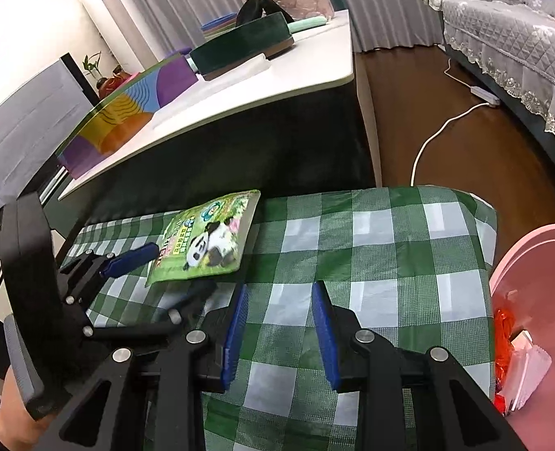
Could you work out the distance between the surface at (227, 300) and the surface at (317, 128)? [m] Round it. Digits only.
0.15
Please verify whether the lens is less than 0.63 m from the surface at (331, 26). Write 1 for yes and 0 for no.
1
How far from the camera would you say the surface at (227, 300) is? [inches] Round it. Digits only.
7
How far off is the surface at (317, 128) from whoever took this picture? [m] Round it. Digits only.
0.17
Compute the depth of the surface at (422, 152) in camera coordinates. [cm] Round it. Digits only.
63
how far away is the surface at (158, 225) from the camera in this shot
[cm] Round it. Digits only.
31
